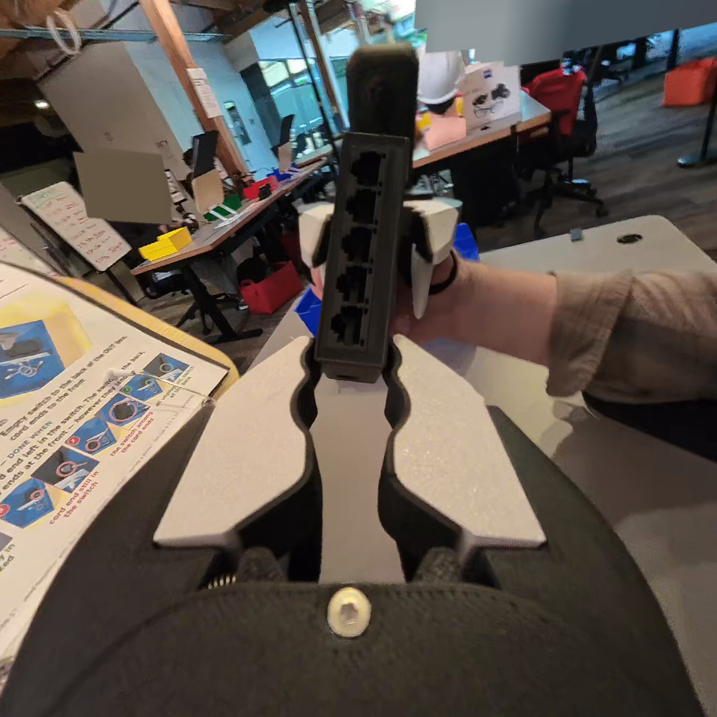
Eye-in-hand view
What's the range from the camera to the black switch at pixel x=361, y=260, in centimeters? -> 12.1 centimeters
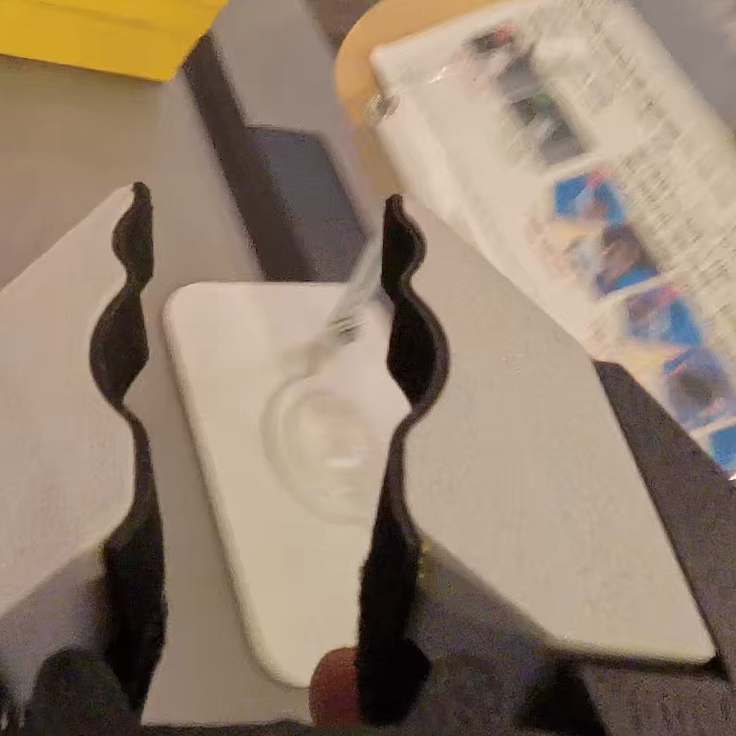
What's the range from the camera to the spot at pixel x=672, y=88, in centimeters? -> 33.3 centimeters
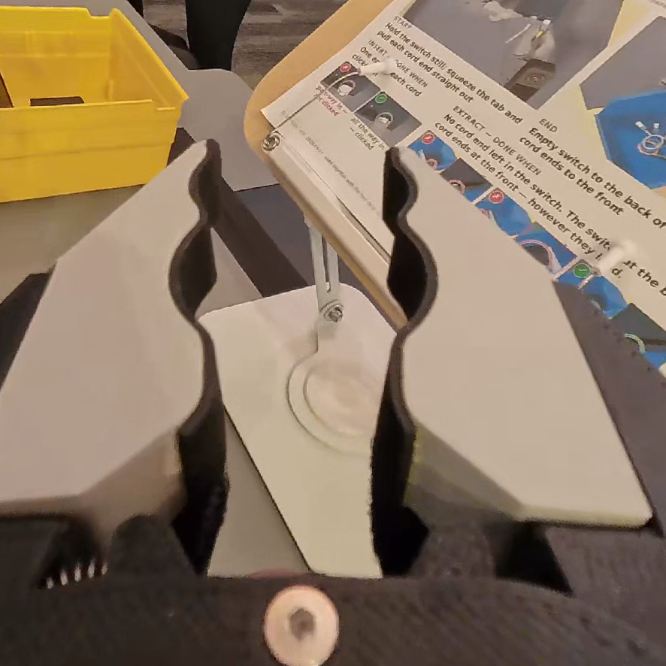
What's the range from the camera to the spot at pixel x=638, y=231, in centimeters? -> 28.3 centimeters
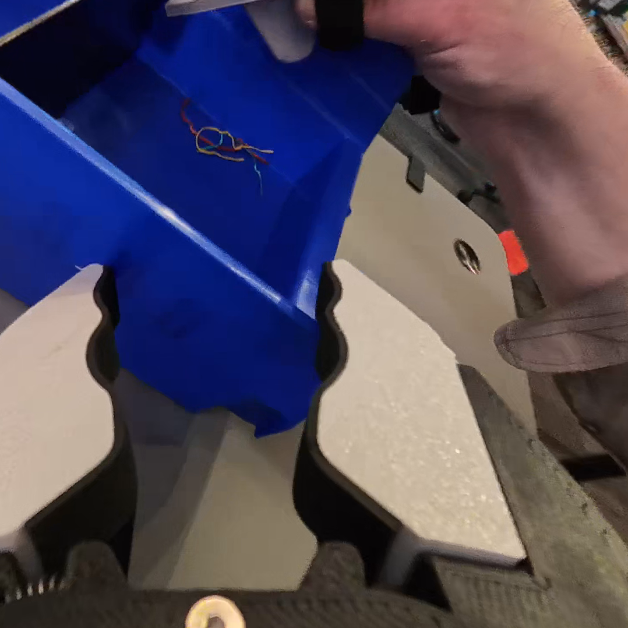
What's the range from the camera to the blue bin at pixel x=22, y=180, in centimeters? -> 11.1 centimeters
